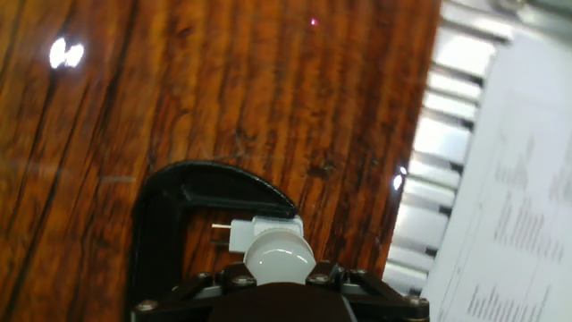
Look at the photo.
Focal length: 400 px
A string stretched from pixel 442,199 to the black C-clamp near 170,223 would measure 244 mm.
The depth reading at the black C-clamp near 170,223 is 352 mm.
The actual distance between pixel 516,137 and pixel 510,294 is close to 144 mm.
